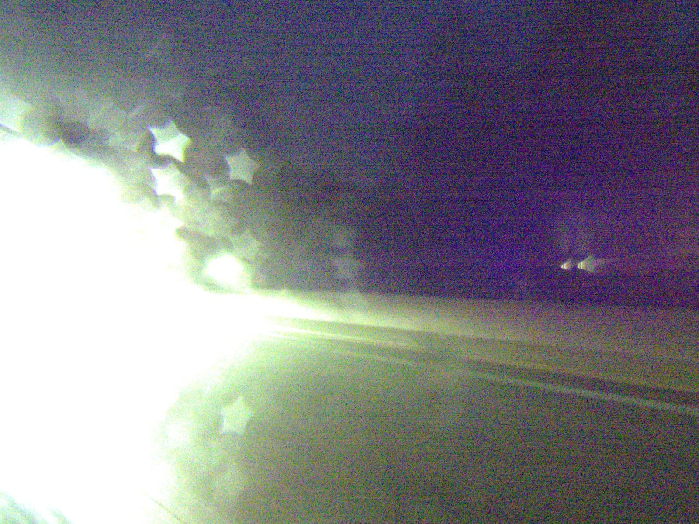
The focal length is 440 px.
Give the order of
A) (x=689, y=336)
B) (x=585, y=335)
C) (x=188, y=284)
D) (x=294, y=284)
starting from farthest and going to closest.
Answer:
1. (x=188, y=284)
2. (x=294, y=284)
3. (x=585, y=335)
4. (x=689, y=336)

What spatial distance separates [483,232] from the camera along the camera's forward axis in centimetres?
3785

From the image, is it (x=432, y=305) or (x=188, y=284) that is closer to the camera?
(x=432, y=305)

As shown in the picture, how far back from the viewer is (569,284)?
24.2 feet

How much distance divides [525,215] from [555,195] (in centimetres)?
257

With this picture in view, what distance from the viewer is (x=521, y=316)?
20.6 feet

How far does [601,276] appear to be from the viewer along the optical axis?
7.50 metres

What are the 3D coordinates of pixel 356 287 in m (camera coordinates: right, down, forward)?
(0.15, 0.53, 9.16)

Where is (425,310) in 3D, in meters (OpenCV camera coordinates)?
(1.30, 0.82, 7.45)

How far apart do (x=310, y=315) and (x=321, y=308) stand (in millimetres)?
336

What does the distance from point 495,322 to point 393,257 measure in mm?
4801

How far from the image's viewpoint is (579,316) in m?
5.75

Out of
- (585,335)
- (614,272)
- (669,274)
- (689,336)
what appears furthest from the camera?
(614,272)

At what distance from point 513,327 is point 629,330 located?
4.97 feet

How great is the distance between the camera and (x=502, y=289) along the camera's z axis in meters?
7.18

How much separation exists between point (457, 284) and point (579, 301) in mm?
2691

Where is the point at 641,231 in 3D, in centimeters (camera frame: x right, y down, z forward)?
(2162, -222, 3125)

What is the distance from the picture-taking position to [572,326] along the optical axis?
5819 mm

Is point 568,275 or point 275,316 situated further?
point 275,316

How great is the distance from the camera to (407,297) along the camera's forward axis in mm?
7754

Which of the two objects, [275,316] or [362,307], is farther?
[275,316]

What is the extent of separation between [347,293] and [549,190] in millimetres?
28536

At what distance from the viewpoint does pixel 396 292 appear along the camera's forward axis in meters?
7.99
